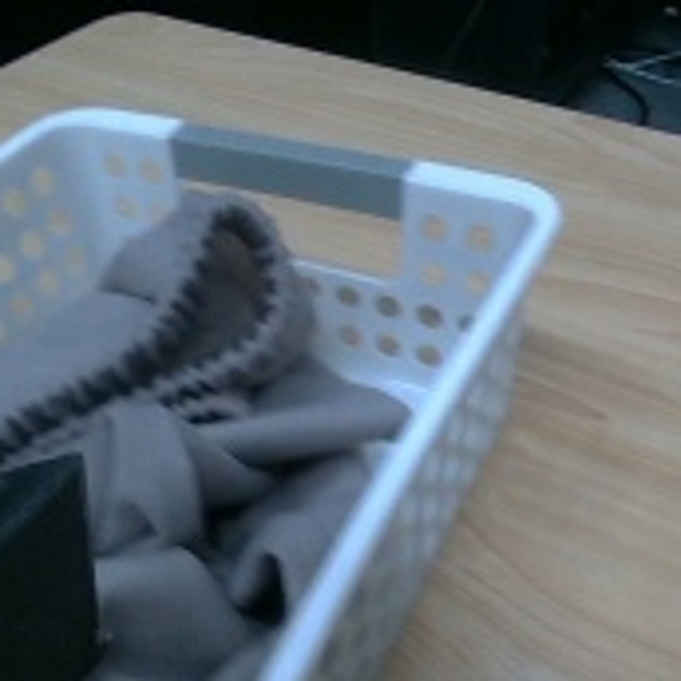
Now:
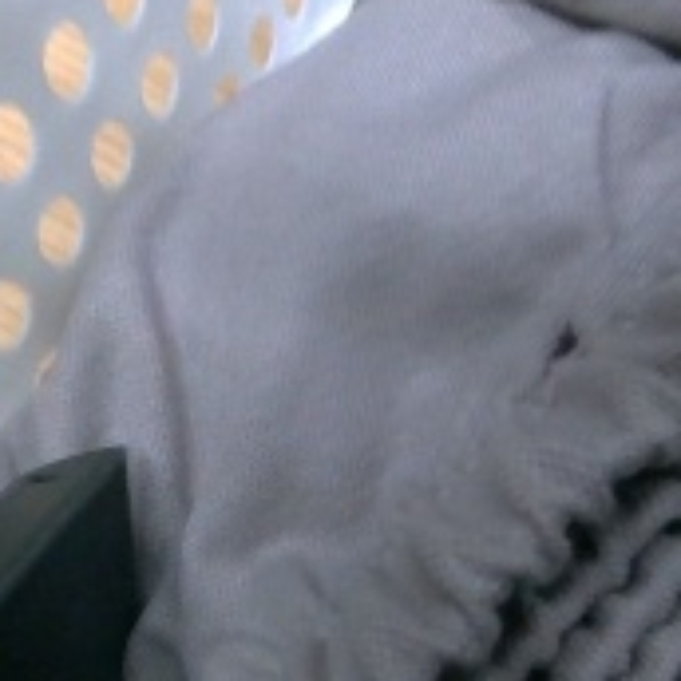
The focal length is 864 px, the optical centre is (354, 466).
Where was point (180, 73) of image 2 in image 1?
[6, 328]
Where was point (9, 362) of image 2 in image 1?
out of view
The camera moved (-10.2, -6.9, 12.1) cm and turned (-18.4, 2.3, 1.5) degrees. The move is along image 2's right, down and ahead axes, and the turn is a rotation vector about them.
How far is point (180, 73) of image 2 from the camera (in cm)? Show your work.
Match in image 1: (6, 328)
Lens distortion: small
With the camera's turn undone = (6, 328) rotated by (18.4, -2.3, -1.5) degrees = (-85, 22)
Shift in x = -85 − 180 = -265 px
Pixels from centre = -85 − 354 = -439 px
Depth = (focal length × move right − pixels from centre × move ahead) / shift = (864 × (-10.2) − (-439) × 12.1) / (-265) = (-8812.8 − (-5311.9)) / (-265) = -3500.9 / (-265) = 13.2 cm
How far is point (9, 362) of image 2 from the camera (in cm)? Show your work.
Match in image 1: out of view, so can't triangulate
Depth by eye ≈ 10.3 cm
